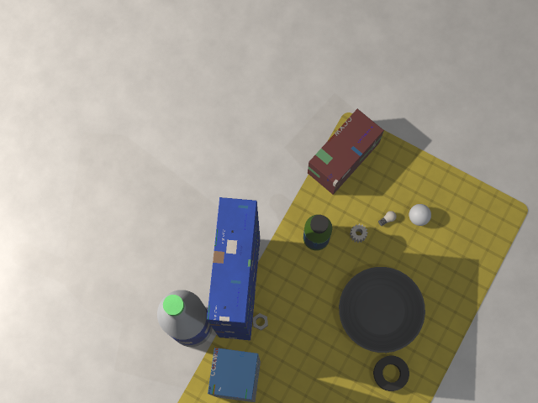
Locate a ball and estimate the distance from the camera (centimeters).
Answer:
(419, 214), 163.6 centimeters

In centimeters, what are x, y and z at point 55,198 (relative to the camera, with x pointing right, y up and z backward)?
(-39.4, 0.5, -169.0)

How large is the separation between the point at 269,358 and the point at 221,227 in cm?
35.4

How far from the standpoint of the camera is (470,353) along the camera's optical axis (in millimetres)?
1618

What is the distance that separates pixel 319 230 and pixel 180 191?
0.298 meters

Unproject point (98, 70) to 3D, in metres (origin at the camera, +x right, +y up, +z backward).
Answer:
(-0.325, 0.251, -1.748)

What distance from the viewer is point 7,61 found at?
1.754 m

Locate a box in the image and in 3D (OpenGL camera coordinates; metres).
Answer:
(234, 269), at (-0.050, -0.100, -1.352)

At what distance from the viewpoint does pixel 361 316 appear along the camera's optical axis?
1.629 m

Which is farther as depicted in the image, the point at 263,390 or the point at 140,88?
the point at 140,88

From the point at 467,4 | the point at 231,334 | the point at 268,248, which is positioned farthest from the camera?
the point at 467,4

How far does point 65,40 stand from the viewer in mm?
1763

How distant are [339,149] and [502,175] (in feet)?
1.043

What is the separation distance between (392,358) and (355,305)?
114 mm

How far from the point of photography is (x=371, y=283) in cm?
163.9

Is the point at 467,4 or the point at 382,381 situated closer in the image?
the point at 382,381

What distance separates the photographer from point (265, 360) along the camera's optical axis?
1617mm

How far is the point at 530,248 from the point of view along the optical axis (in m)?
1.662

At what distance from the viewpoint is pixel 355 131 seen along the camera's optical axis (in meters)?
1.632
